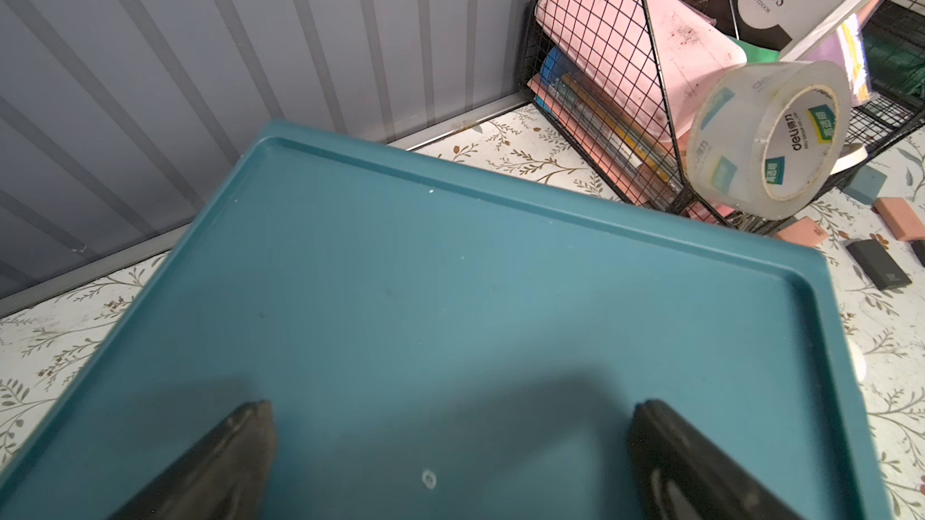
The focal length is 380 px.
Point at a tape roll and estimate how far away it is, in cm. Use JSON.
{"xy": [774, 115], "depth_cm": 25.6}
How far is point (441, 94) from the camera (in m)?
0.467
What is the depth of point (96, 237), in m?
0.388
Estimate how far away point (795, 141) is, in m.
0.306
